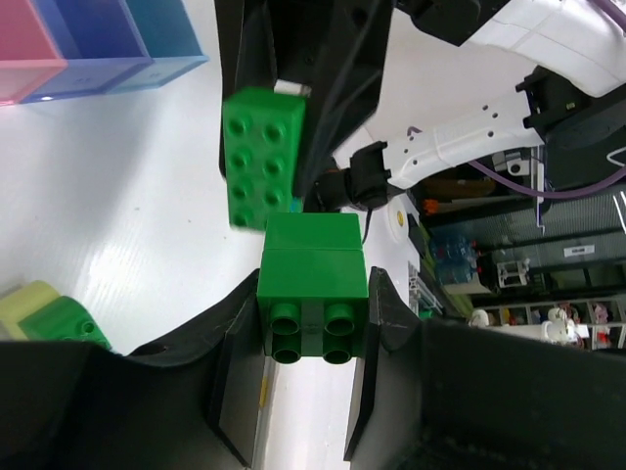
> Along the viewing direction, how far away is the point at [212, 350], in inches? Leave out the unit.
3.0
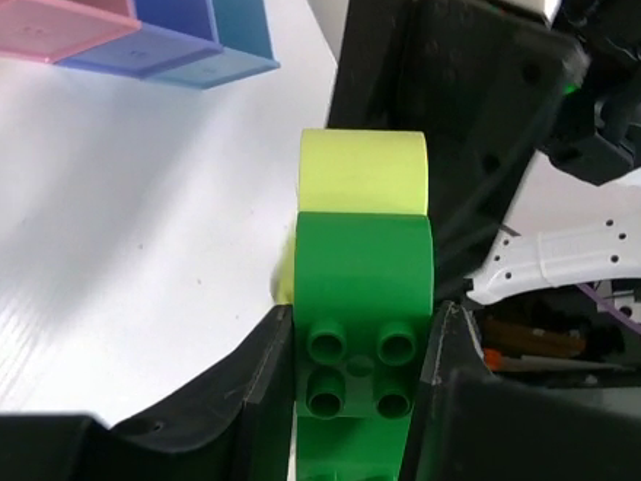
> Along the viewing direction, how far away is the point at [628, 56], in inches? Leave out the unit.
10.2
